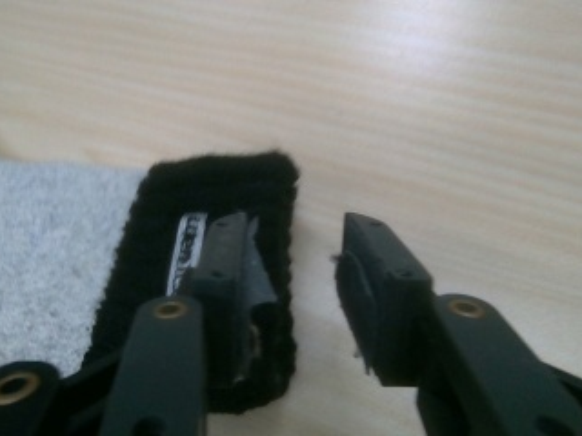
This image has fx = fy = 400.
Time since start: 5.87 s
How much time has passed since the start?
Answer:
5.87 s have passed since the start.
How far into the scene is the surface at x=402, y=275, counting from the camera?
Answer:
approximately 7.8cm
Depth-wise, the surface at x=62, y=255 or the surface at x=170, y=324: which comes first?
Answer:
the surface at x=170, y=324
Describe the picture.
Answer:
A dark two-fingered gripper is over a grey fabric item with a black knitted edge and a small label, lying on a light wood-grain surface.
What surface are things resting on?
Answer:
A light wood-grain surface
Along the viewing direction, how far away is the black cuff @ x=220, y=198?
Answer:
approximately 15.7cm
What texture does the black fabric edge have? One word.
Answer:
Knitted
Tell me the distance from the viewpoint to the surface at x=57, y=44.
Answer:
approximately 23.9cm
